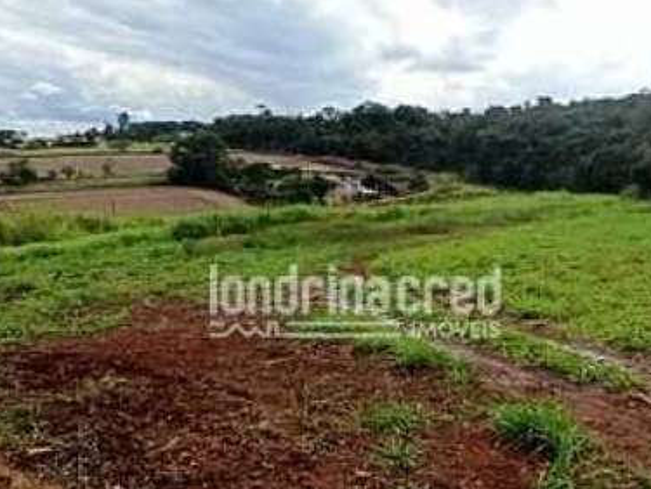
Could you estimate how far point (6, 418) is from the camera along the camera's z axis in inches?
151

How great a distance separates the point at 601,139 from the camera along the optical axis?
31289 millimetres

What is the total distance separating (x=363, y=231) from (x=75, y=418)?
428 inches

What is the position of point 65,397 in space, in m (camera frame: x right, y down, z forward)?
(-1.35, 0.80, 4.10)

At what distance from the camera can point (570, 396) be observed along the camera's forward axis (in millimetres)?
4162

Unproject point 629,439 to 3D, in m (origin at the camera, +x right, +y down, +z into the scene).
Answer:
(1.37, 0.88, 3.48)

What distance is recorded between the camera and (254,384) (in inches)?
169

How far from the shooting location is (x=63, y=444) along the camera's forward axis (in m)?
3.47

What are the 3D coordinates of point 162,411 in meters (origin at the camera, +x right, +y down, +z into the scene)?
(-0.79, 0.81, 3.82)

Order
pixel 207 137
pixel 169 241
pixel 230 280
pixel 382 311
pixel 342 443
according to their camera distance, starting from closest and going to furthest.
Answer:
pixel 342 443, pixel 382 311, pixel 230 280, pixel 169 241, pixel 207 137

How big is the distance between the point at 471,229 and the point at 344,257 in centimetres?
452

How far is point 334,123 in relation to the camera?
43229 millimetres

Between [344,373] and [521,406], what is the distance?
3.79 feet

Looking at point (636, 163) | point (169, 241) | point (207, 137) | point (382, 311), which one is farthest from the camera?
point (207, 137)

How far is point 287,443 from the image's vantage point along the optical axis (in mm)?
3386

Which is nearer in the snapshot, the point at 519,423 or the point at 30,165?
the point at 519,423

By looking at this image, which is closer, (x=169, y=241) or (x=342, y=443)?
(x=342, y=443)

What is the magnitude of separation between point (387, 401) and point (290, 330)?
1.93m

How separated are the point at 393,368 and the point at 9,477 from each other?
7.25ft

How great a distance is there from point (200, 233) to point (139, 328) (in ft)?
25.0

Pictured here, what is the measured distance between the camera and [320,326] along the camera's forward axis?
5852 mm

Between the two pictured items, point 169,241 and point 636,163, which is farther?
point 636,163

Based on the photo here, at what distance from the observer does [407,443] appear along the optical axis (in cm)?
339
